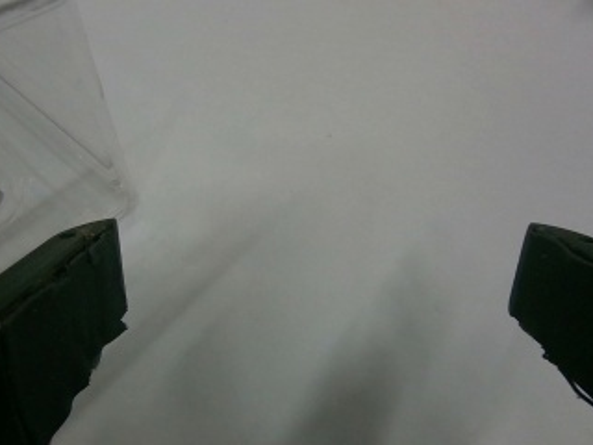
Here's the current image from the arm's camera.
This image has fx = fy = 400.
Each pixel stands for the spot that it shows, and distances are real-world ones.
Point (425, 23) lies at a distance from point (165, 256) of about 19.8 centimeters.
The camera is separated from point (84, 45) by 18.0 centimeters.
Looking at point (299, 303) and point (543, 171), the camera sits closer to point (299, 303).
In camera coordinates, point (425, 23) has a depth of 23.2 centimeters.
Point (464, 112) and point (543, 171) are 4.5 centimeters apart.
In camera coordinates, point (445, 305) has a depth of 14.2 centimeters.
